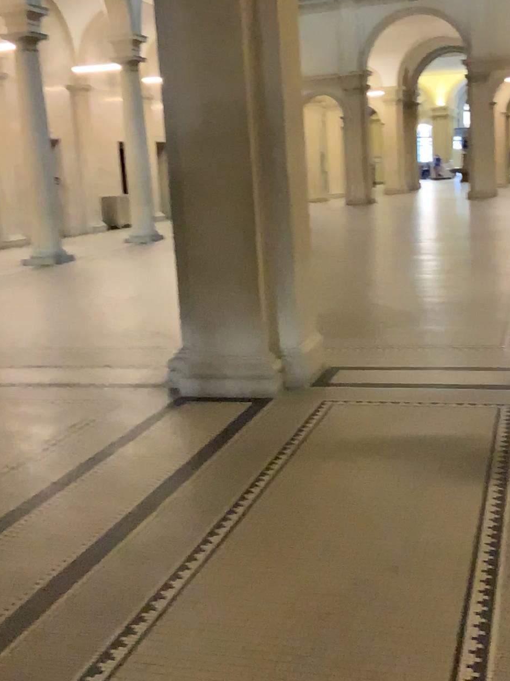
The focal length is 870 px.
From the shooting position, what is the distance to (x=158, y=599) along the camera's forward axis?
3220mm

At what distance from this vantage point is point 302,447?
189 inches

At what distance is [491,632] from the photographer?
2822 mm

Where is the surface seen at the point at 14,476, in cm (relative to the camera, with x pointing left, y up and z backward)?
(128, -72, -472)

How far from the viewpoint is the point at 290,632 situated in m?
2.93

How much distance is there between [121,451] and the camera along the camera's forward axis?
16.4ft

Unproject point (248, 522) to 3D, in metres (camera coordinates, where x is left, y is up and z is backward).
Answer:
(0.03, -0.79, -3.87)

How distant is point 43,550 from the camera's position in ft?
12.2

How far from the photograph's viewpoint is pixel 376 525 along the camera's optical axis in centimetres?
370

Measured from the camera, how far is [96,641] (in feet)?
9.76

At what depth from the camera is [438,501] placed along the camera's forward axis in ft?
12.8

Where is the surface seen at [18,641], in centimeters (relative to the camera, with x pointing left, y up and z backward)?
(79, -101, -301)
